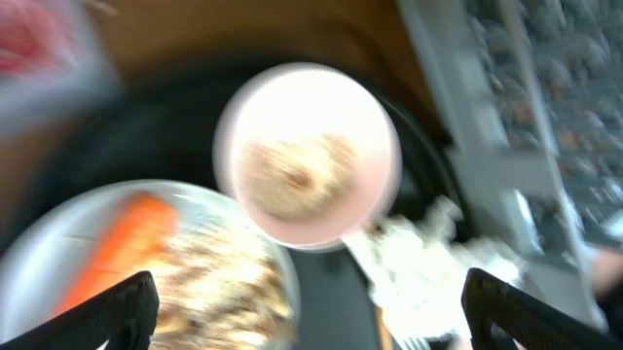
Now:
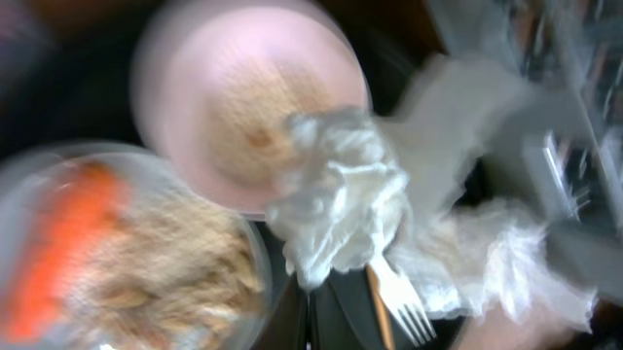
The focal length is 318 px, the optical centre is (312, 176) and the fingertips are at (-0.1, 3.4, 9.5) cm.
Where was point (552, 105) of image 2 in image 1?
[525, 168]
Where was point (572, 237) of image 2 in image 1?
[541, 267]
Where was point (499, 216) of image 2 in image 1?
[485, 250]
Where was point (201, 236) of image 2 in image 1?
[238, 264]
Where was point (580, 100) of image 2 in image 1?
[552, 162]
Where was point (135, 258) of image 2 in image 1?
[180, 287]
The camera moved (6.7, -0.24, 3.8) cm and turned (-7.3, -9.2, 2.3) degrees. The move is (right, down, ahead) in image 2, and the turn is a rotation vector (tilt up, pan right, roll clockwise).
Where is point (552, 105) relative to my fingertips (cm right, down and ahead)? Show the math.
Same point in image 1: (525, 168)
Lens distortion: small
Corrected for the turn = (525, 168) rotated by (7.3, 9.2, -2.3) degrees = (611, 112)
Parallax in x = 611 - 552 = 59 px
Pixels from centre = 611 - 312 = 299 px
Depth = (focal length * move right - pixels from centre * move ahead) / parallax = (318 * 6.7 - 299 * 3.8) / 59 = (2130.6 - 1136.2) / 59 = 994.4 / 59 = 16.9 cm
Right of the camera ≈ 13.0 cm
Down from the camera ≈ -3.8 cm
From the fingertips = (right, down, depth) - fingertips = (13.0, -3.8, 16.9) - (-0.1, 3.4, 9.5) = (13.1, -7.2, 7.4) cm
Between the fingers? no
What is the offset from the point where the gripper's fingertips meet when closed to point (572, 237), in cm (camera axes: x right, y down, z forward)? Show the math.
Same point in image 1: (541, 267)
Lens distortion: small
Corrected for the turn = (541, 267) rotated by (7.3, 9.2, -2.3) degrees = (624, 223)
Parallax in x = 624 - 572 = 52 px
Pixels from centre = 624 - 312 = 312 px
Depth = (focal length * move right - pixels from centre * move ahead) / parallax = (318 * 6.7 - 312 * 3.8) / 52 = (2130.6 - 1185.6) / 52 = 945 / 52 = 18.2 cm
Right of the camera ≈ 15.2 cm
Down from the camera ≈ 3.5 cm
From the fingertips = (right, down, depth) - fingertips = (15.2, 3.5, 18.2) - (-0.1, 3.4, 9.5) = (15.3, 0.1, 8.7) cm
Between the fingers? no
